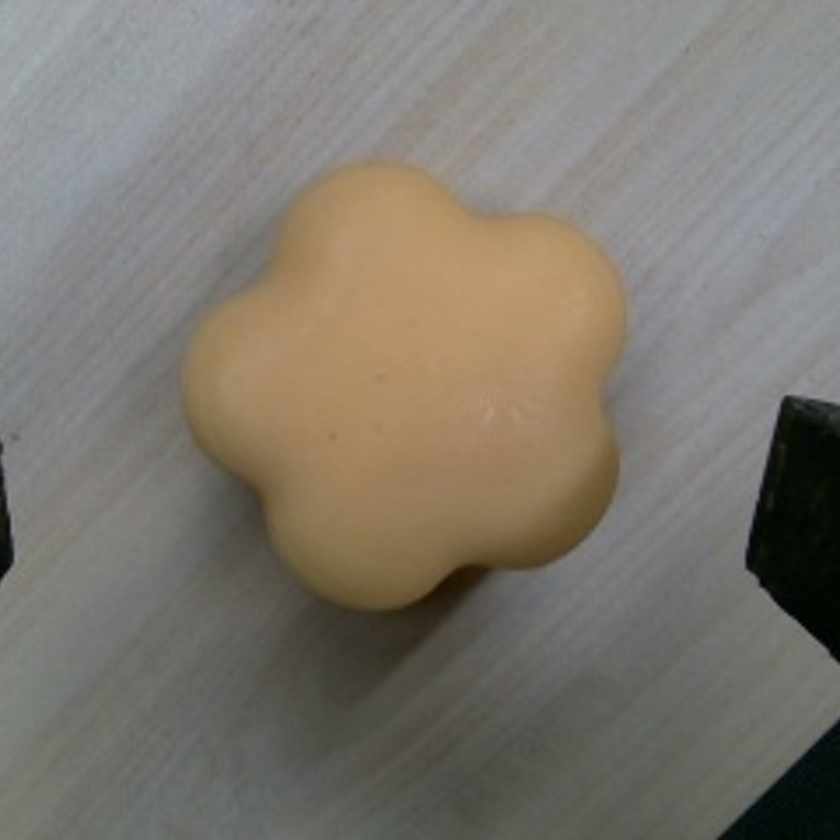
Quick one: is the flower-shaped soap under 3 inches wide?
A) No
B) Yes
B
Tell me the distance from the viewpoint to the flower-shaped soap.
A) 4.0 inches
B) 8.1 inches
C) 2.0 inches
A
